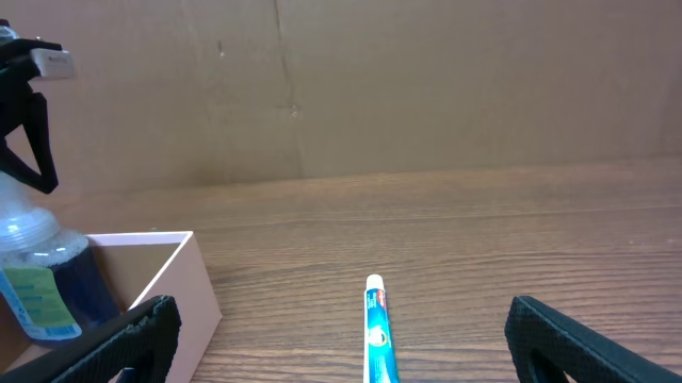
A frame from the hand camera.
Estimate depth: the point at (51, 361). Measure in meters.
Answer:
It's about 0.061 meters away.
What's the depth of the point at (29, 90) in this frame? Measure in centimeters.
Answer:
About 25.9 centimeters from the camera.
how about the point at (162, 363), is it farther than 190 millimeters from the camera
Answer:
no
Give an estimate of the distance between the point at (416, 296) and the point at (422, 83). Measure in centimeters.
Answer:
About 35.5 centimeters.
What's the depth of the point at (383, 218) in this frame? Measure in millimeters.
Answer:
I'd estimate 492 millimeters.
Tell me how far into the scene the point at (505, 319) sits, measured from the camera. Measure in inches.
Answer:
I'd say 12.4 inches.
